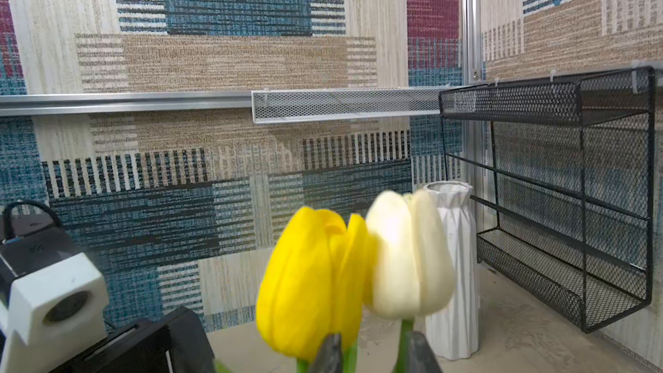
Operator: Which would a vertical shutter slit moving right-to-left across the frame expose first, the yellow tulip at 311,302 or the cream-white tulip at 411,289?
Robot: The cream-white tulip
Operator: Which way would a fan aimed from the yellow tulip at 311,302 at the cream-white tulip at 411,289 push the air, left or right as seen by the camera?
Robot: Right
